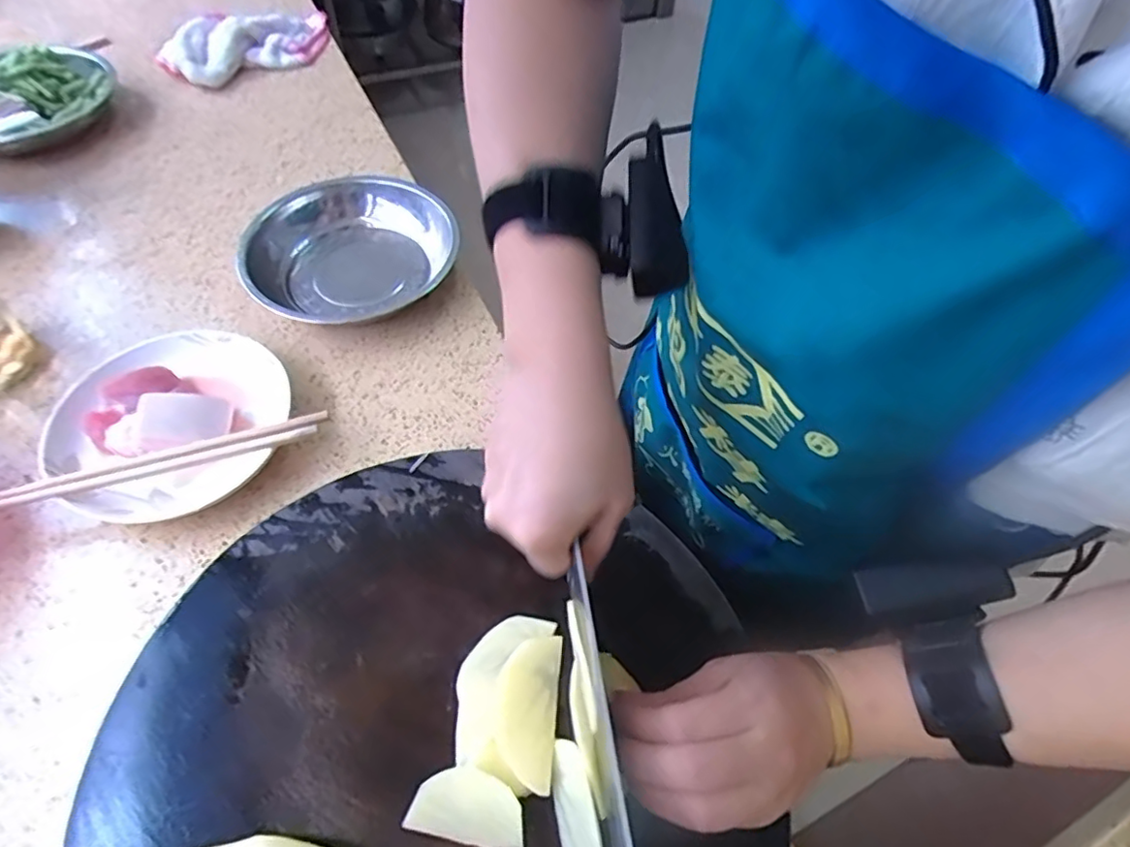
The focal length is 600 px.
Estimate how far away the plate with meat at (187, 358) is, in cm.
46.7
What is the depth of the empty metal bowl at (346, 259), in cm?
58.2
